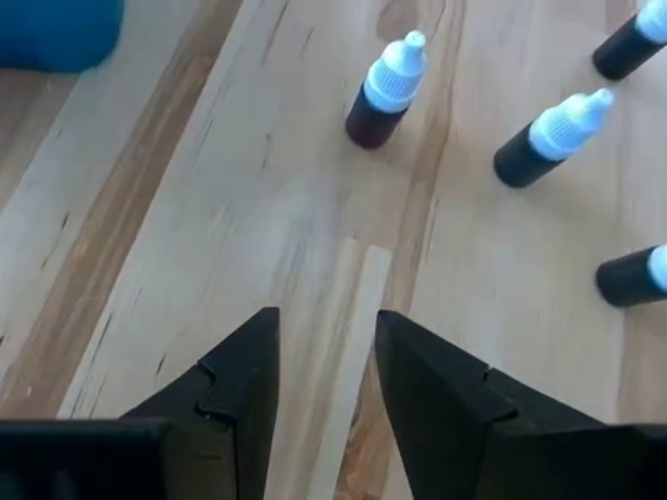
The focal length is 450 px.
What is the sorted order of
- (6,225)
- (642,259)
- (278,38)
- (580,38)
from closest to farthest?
(6,225), (642,259), (278,38), (580,38)

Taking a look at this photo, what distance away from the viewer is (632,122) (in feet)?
0.735

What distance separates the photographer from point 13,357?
13.3 cm

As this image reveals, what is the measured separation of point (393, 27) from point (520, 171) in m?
0.088

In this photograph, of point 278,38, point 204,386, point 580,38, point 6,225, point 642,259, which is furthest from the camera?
point 580,38

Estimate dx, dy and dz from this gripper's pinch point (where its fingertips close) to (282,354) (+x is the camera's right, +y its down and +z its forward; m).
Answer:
(-0.018, 0.016, 0.044)

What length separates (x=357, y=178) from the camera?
18.1 centimetres

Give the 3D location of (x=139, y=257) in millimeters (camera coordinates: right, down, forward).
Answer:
(-68, 3, 152)

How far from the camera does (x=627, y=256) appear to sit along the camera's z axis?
7.13 inches

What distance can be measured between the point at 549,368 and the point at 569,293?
0.032m

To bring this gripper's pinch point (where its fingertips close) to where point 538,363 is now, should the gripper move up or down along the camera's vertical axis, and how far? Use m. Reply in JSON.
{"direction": "down", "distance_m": 0.023}

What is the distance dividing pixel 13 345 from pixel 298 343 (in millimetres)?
92

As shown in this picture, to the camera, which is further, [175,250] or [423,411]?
[175,250]

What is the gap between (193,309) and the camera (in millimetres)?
151

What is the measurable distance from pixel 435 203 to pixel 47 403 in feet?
0.512

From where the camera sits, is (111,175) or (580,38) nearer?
(111,175)

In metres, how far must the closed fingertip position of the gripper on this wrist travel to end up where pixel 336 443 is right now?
0.060

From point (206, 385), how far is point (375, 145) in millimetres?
138

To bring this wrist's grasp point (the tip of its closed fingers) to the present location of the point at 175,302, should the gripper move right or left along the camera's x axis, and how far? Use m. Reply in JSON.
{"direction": "left", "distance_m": 0.055}

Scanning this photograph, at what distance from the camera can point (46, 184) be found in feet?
0.496

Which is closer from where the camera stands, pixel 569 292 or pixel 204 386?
pixel 204 386

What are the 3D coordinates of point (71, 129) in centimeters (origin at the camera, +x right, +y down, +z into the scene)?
(-9.8, -4.5, 15.9)

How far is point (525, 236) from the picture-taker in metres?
0.191

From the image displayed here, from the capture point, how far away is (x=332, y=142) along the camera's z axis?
18.4cm

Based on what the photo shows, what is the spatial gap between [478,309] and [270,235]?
84mm

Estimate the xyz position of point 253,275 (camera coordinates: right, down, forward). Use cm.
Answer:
(-2.9, 0.9, 16.0)

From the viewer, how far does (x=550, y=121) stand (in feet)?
0.540
